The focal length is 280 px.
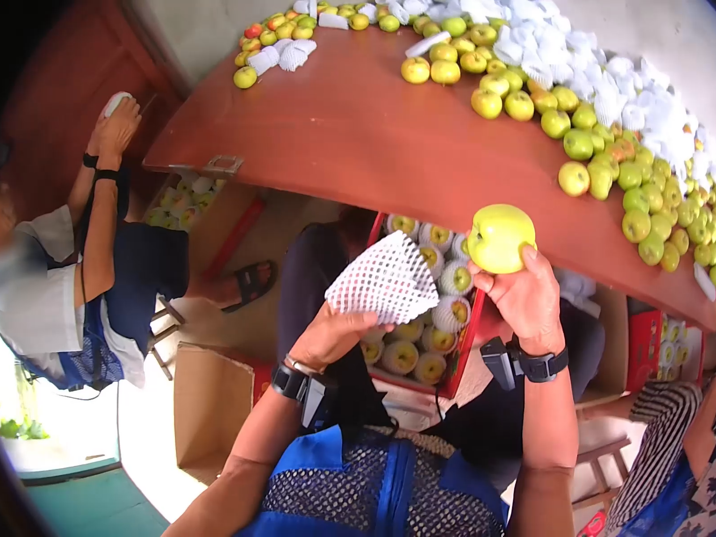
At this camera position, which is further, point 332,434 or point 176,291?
point 176,291

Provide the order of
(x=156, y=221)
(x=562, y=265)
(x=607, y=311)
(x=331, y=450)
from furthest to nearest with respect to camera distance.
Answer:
(x=156, y=221)
(x=607, y=311)
(x=562, y=265)
(x=331, y=450)

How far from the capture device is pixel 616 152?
34.9 centimetres

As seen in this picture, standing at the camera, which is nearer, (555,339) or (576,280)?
(555,339)

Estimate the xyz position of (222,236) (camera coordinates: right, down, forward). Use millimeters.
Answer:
(-417, -98, 771)

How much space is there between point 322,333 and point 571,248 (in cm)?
41.8

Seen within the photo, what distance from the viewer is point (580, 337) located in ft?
0.950

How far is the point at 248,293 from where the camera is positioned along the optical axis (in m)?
0.831

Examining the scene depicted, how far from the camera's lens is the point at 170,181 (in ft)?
2.485

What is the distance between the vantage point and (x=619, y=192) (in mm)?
359

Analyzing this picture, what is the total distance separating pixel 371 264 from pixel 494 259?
12.9 cm

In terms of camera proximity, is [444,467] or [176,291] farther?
[176,291]

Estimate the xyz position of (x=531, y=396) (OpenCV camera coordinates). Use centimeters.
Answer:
(20.2, 15.3, 25.3)

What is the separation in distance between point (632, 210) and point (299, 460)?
26.27 inches

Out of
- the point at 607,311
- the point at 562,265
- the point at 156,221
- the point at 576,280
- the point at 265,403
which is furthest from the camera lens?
the point at 156,221

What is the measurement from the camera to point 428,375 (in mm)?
563

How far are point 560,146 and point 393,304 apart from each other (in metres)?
0.489

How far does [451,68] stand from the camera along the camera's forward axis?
44.6 cm

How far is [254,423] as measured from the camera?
0.959 ft

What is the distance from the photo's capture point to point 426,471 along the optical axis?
0.219 metres

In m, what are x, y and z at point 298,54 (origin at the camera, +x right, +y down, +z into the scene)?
(-0.177, -0.570, 0.560)

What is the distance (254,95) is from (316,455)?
0.763 metres

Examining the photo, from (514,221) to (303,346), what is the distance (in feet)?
0.857
